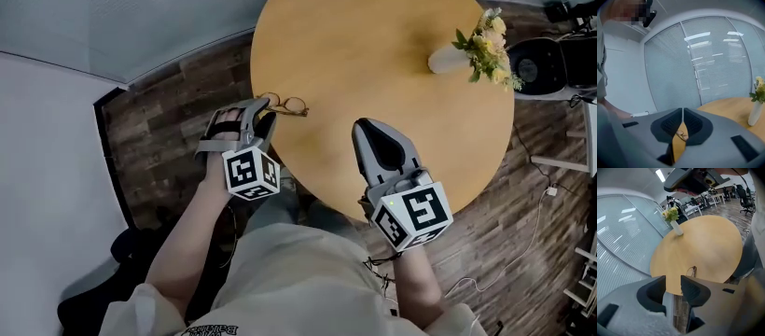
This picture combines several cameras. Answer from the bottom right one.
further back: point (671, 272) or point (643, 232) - point (643, 232)
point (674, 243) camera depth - 52.7 centimetres
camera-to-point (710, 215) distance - 50.8 centimetres
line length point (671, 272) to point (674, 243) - 32.1 centimetres
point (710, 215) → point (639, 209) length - 155.5 centimetres
